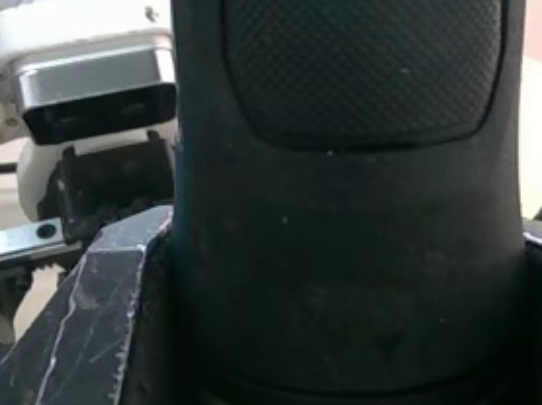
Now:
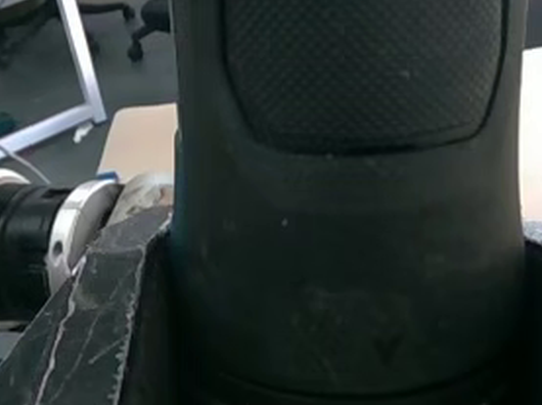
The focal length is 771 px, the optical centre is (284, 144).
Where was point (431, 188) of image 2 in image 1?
on the gripper
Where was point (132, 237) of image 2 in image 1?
on the gripper
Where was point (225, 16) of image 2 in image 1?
on the gripper
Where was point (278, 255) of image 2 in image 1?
on the gripper
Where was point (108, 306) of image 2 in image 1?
on the gripper
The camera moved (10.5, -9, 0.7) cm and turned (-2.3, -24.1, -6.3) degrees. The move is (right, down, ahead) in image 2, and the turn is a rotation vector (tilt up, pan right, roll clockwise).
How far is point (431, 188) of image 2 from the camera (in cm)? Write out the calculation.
In image 1: it moves with the camera, so can't triangulate
Estimated depth: about 6.8 cm
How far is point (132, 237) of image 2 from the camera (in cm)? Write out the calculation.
In image 1: it moves with the camera, so can't triangulate
Estimated depth: about 8.2 cm
